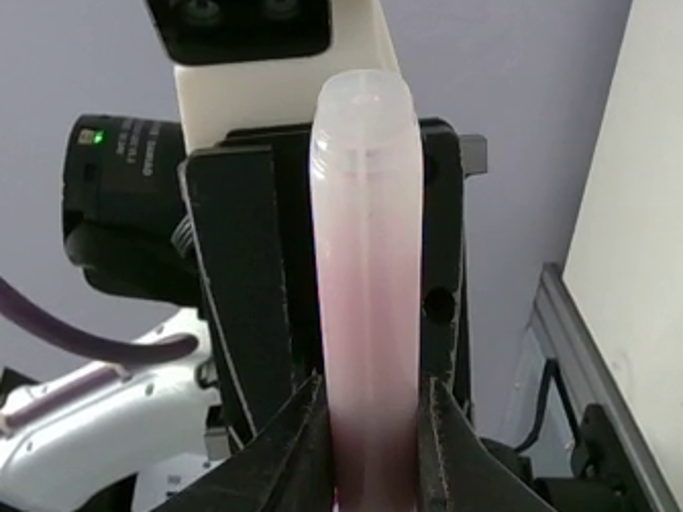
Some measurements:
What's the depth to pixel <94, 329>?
31.7 inches
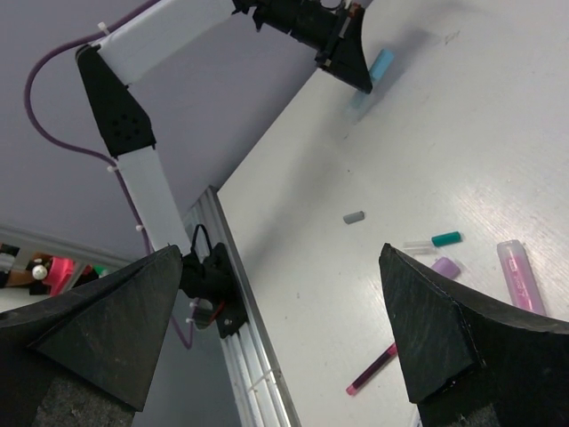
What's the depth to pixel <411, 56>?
22.6 inches
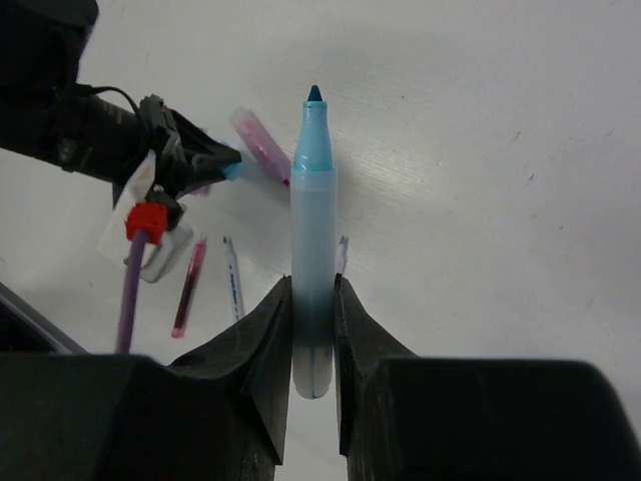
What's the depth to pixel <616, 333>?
11.0 inches
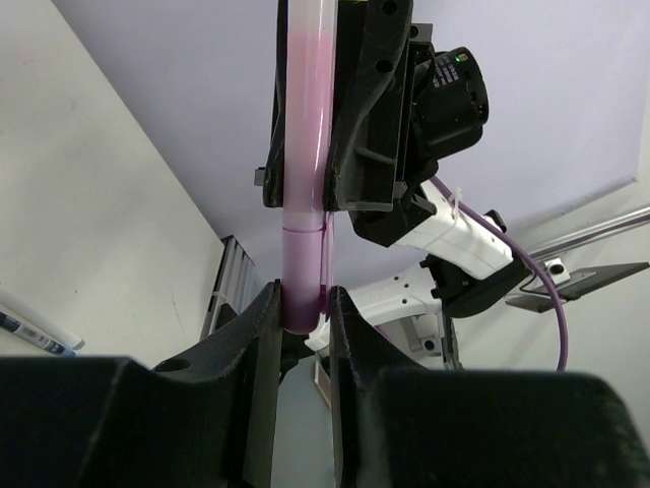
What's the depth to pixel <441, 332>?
31.2 inches
